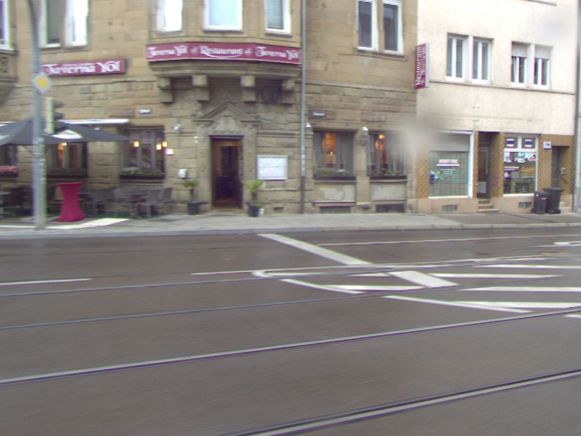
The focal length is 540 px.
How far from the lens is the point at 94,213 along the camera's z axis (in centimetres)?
1645

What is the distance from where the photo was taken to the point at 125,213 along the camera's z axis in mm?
16458

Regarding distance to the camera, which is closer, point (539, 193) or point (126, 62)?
point (126, 62)

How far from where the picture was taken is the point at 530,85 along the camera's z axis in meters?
21.9

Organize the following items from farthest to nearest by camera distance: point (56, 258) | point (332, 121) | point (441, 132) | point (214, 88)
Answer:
point (441, 132) > point (332, 121) > point (214, 88) > point (56, 258)

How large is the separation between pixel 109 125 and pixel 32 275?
11.7 m

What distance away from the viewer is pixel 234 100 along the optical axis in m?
17.3

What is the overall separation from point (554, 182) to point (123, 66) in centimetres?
1843

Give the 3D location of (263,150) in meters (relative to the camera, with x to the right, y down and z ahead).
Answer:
(-0.86, -2.11, 17.65)

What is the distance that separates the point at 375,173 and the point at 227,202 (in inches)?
211

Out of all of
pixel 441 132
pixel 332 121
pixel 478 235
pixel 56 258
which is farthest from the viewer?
pixel 441 132

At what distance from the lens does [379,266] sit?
8.61 metres

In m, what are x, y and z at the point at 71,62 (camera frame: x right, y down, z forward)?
(-7.43, -5.08, 18.60)

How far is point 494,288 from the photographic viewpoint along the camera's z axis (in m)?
7.23

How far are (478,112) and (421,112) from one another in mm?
2765

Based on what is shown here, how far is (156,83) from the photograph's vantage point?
1740 cm

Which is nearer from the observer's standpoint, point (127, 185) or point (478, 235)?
point (478, 235)

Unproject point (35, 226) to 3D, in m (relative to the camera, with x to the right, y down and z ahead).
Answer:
(-5.93, 0.16, 13.03)

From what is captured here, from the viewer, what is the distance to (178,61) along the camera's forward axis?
16.4m

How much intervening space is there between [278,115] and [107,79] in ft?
19.3

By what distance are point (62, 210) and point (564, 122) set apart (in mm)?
20080

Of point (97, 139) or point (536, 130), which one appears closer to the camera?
point (97, 139)

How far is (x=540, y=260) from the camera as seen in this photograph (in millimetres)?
9543
